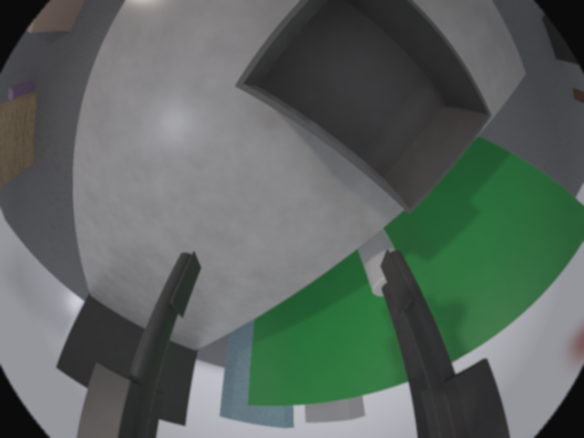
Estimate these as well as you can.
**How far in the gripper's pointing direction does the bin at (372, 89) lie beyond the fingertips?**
0.180 m.

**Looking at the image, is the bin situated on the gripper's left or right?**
Right.

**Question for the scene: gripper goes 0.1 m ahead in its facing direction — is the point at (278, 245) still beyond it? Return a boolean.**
True

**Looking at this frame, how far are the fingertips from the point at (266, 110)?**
0.195 m.

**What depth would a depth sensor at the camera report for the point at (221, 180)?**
0.271 m.

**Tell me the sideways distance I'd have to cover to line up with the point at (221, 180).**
0.097 m left.

